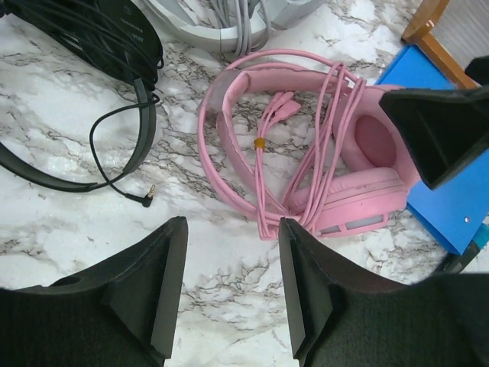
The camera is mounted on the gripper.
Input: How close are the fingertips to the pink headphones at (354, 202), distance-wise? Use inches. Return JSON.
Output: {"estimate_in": 5.1}
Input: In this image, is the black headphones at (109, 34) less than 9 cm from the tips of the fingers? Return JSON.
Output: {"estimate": false}
